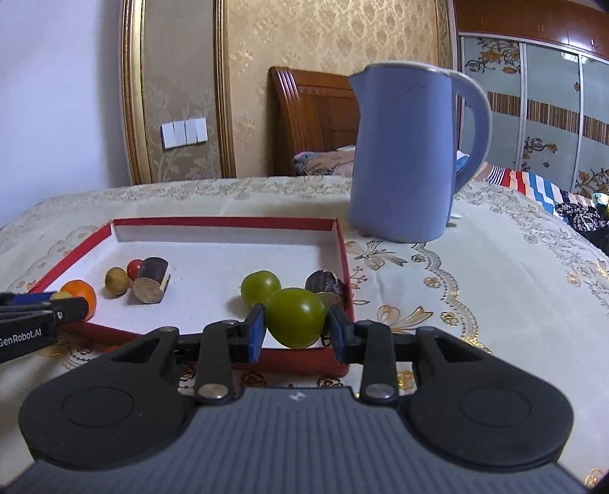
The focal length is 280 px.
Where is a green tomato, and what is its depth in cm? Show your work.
Location: (295, 312)
Endpoints: (264, 311), (323, 323)
Size in pixels = √((323 - 264)² + (323 - 311)²) = 60 px
True size ≈ 2.9 cm
Depth = focal length × true size / size in pixels = 280 × 2.9 / 60 = 13.5 cm
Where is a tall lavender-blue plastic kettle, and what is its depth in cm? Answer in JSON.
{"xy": [407, 181], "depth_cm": 33.0}
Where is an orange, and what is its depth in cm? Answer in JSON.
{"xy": [77, 287], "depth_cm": 21.1}
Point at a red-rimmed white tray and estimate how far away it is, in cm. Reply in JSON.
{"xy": [210, 254], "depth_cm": 32.6}
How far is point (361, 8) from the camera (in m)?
1.307
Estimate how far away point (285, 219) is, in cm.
33.6
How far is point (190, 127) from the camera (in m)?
0.939
